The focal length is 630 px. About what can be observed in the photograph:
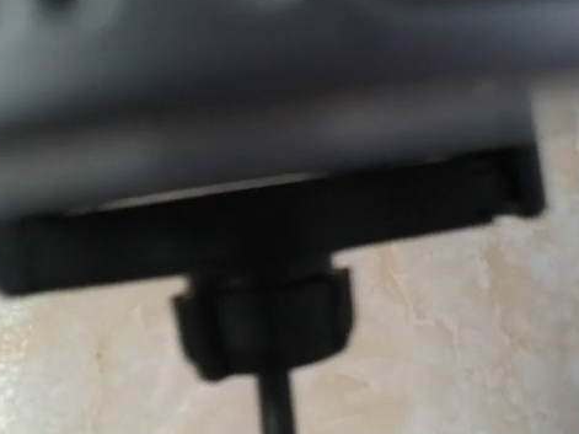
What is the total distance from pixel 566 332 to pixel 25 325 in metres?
0.237

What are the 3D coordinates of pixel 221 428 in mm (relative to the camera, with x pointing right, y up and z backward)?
(-26, -82, -235)

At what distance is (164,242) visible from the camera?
3.51 inches

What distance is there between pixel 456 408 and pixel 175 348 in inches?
4.60

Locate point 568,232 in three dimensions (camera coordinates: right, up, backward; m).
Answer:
(0.135, -0.008, -0.288)

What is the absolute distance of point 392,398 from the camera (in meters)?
0.241

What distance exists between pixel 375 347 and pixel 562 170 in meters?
0.145

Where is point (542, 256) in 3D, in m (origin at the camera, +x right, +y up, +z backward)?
(0.118, -0.018, -0.280)

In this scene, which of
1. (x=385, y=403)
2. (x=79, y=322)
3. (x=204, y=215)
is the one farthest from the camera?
(x=79, y=322)

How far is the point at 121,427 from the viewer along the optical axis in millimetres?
236

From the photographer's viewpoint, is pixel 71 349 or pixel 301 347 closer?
pixel 301 347

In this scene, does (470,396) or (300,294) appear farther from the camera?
(470,396)

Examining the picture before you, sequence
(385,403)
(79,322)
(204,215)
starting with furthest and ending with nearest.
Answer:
(79,322) > (385,403) > (204,215)

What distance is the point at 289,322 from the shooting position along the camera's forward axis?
0.091m

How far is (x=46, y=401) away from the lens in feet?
0.796

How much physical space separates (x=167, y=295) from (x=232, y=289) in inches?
7.48

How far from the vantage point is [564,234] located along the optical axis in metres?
0.287

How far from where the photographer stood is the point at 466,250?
0.932ft

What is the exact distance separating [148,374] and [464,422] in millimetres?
128

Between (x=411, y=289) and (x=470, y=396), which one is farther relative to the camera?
(x=411, y=289)

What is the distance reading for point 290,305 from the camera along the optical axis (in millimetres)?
91

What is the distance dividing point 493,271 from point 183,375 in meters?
0.144

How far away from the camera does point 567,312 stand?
10.27 inches
